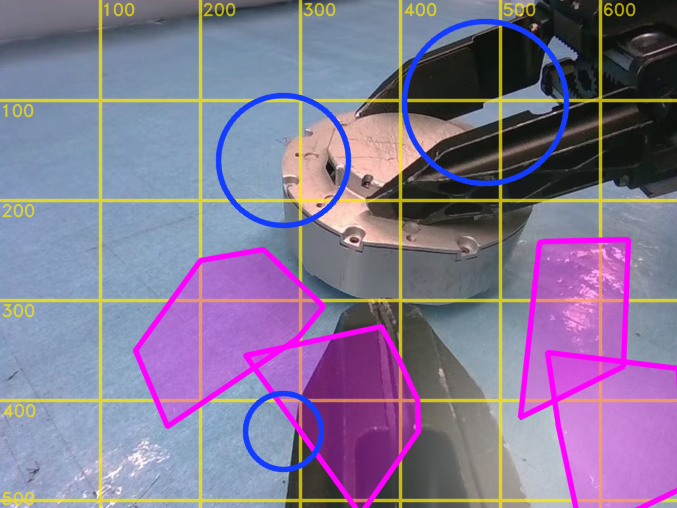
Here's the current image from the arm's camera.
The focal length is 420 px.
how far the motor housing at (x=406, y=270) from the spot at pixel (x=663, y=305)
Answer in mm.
113

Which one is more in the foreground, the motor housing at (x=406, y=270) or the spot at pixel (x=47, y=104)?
motor housing at (x=406, y=270)

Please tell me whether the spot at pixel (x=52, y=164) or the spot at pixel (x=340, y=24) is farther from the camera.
spot at pixel (x=340, y=24)

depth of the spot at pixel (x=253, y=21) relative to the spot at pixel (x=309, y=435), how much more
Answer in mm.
389

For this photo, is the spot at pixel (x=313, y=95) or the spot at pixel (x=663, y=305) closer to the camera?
spot at pixel (x=663, y=305)

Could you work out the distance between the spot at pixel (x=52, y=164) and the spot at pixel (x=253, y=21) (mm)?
326

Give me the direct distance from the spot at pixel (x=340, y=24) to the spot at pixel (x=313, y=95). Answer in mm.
222

